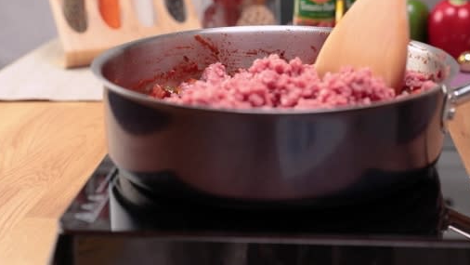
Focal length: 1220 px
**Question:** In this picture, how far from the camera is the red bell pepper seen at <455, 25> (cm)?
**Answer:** approximately 161.4 cm

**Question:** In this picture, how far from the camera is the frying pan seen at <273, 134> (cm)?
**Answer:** approximately 93.5 cm

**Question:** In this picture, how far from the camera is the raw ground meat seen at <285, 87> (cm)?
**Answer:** approximately 101.2 cm

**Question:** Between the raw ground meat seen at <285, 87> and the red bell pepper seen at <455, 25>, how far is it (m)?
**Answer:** approximately 0.648 m

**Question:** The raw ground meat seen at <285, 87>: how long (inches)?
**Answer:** approximately 9.1 in

